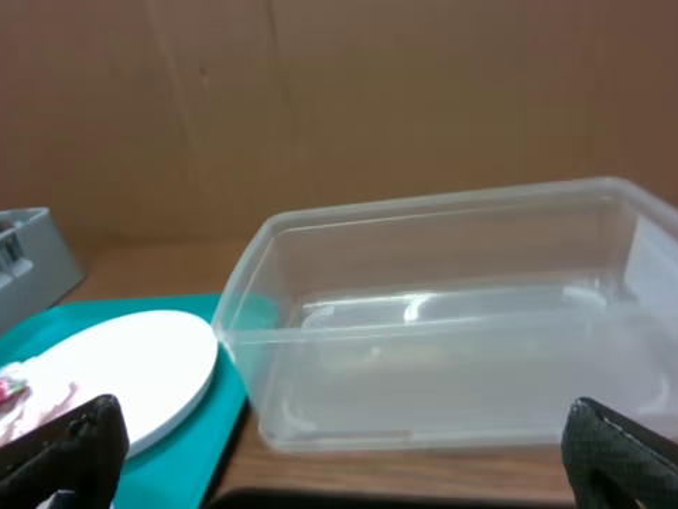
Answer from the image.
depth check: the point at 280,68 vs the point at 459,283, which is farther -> point at 280,68
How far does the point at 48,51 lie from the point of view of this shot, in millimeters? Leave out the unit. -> 586
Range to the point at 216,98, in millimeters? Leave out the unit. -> 582
